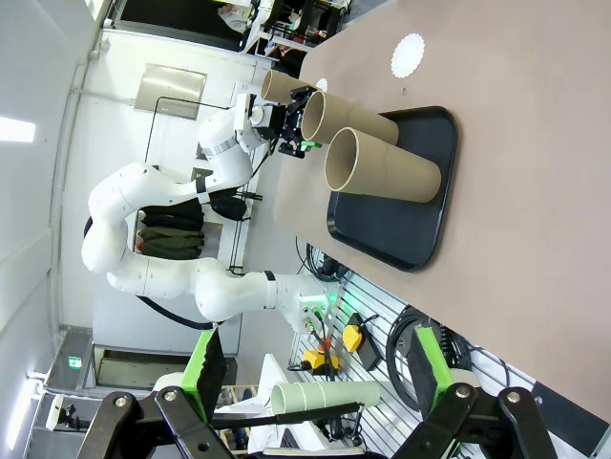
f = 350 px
Q1. How far are the surface at (417, 271) and the surface at (600, 239) from each other?
A1. 28 cm

Q2. Depth ordering question: the surface at (365, 257) in front of the surface at (463, 131) relative to the camera?
A2. no

Q3. Which is nearer in depth, the surface at (234, 151) or the surface at (556, 346)?
A3. the surface at (556, 346)

Q4. How far apart, point to point, are the surface at (234, 151) and the surface at (365, 257)?
A4. 38 cm

Q5. Estimate the camera's range to the surface at (417, 271).
A5. 50 cm

Q6. Tell me if the surface at (600, 239) is nearer to the camera than 10 cm.
A6. no

